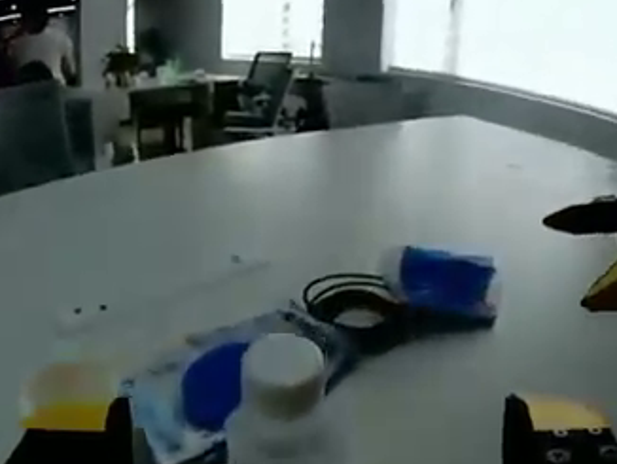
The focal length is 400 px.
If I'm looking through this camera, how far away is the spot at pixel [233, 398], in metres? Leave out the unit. 0.333
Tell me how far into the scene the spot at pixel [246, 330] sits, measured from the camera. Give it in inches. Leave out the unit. 16.4
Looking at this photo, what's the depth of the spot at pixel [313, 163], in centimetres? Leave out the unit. 96.7
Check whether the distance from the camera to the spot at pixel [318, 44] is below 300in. Yes.
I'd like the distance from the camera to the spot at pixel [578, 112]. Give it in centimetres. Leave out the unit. 174.8
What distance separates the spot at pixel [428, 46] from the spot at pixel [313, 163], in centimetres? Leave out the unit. 203.5
